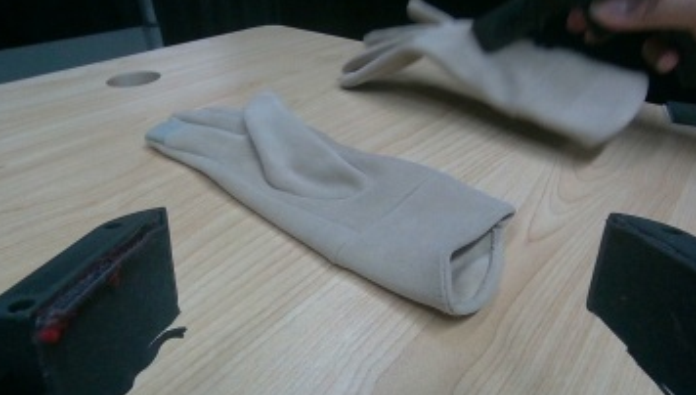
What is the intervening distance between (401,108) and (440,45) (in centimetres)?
5.5

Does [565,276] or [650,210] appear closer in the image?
[565,276]

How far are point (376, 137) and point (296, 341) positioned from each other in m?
0.178

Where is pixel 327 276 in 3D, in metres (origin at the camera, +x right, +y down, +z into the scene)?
(-0.009, 0.035, 0.186)

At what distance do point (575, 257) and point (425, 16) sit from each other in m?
0.252

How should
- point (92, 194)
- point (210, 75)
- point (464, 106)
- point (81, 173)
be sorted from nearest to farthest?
point (92, 194)
point (81, 173)
point (464, 106)
point (210, 75)

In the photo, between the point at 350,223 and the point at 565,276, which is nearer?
the point at 565,276

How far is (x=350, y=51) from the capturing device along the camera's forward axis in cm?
48.9

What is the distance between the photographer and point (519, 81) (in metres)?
0.295

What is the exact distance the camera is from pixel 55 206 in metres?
0.231

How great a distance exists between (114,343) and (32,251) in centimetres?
17.2

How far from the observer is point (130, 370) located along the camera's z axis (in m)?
0.074

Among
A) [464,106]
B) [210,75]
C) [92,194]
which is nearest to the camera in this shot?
[92,194]

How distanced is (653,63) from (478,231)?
0.188 metres

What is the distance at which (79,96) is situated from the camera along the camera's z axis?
14.74 inches

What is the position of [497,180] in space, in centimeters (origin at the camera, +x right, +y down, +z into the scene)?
(8.8, -1.0, 25.2)

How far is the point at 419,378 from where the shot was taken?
0.144 metres

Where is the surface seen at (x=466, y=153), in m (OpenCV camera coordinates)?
(0.078, -0.029, 0.282)

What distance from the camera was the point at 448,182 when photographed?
0.248 m

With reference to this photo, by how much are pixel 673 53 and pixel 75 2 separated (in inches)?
66.06

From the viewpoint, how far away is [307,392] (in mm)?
140

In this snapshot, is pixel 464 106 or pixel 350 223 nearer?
pixel 350 223

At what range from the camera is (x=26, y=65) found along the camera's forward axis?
136.0 centimetres
